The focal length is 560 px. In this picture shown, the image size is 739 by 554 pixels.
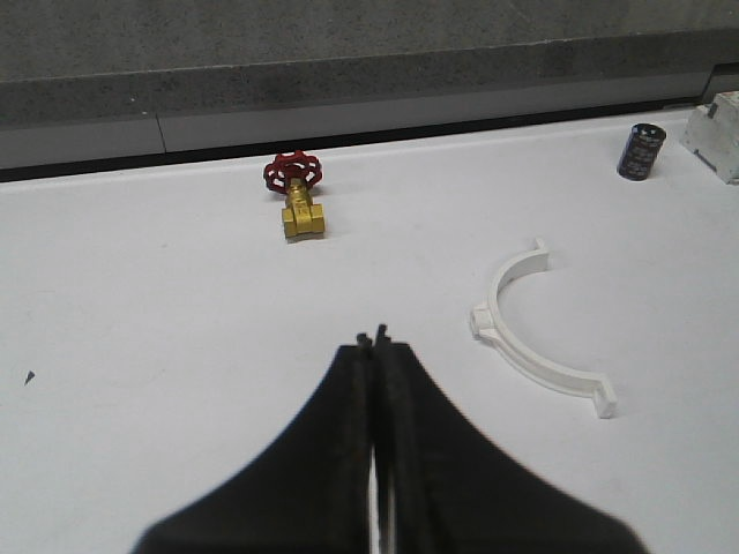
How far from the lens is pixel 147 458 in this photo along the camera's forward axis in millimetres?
338

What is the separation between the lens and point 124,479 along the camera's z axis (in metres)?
0.329

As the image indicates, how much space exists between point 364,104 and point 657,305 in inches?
12.54

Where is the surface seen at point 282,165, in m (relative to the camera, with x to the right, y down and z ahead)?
(-0.077, -0.075, 0.497)

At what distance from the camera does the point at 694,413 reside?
36.7 centimetres

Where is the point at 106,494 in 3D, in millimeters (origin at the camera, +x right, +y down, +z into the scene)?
(-149, 137, 322)

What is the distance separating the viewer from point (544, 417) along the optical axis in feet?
1.193

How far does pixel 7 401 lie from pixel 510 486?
0.392 m

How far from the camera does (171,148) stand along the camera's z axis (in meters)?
0.549

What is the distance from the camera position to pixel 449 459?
0.076m

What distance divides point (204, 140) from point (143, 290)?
0.180 metres

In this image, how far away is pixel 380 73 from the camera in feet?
1.758

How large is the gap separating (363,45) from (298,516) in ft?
1.728

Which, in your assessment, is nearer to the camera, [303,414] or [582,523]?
[582,523]

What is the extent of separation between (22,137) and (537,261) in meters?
0.458

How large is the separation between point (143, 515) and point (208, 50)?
0.388 meters

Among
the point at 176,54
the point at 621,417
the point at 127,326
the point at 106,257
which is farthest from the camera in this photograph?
the point at 176,54

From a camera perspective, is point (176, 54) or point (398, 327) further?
point (176, 54)

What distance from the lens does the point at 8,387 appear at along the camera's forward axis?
0.372 meters

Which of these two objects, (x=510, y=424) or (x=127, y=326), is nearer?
(x=510, y=424)

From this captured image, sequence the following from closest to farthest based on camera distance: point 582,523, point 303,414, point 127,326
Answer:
point 582,523, point 303,414, point 127,326

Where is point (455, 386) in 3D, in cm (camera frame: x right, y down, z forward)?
(5.7, 9.0, 38.0)

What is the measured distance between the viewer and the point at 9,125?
1.613ft
